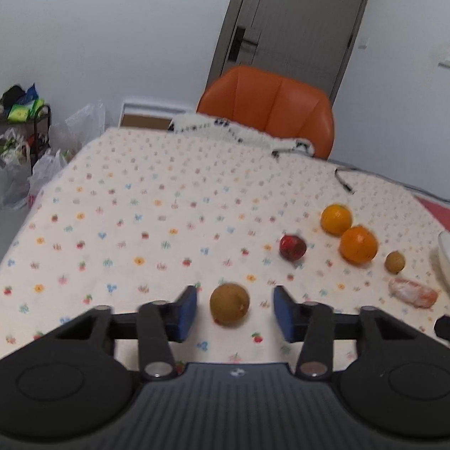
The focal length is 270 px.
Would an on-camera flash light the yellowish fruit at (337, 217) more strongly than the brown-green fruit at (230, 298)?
No.
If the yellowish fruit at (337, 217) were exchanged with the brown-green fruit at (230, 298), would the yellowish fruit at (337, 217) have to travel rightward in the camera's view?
No.
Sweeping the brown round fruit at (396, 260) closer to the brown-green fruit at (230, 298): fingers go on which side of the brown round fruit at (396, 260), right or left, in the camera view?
Right.
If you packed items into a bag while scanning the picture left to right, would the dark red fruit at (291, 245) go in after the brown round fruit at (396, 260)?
No.
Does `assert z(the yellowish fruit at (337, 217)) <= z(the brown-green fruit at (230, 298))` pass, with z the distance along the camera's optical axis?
No.
